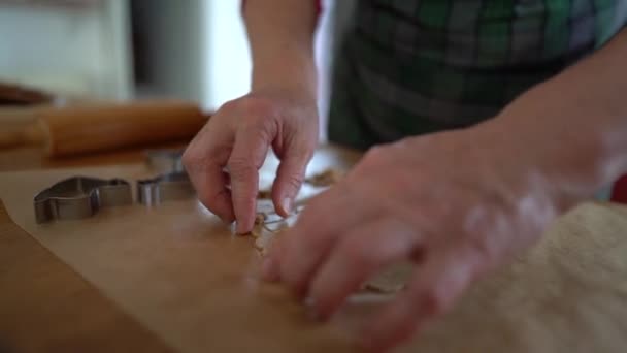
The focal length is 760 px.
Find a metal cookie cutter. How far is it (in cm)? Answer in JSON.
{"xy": [80, 198], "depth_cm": 53.0}
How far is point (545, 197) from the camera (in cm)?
39.7
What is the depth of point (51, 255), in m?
0.47
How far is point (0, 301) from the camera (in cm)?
42.2
